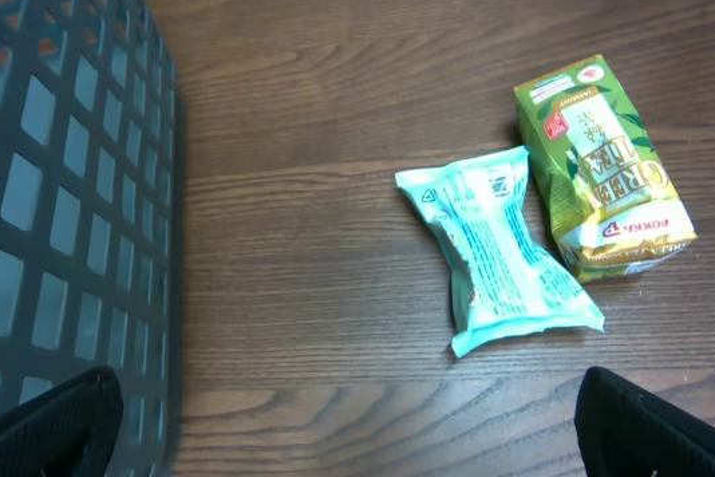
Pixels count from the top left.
[request] How far forward is the packet located at x=518, y=296, measured from the fingertips along where the gripper points?
[reply] 12.7 cm
[request] Would lining up on the packet located at x=518, y=296 mean heading right?
[reply] yep
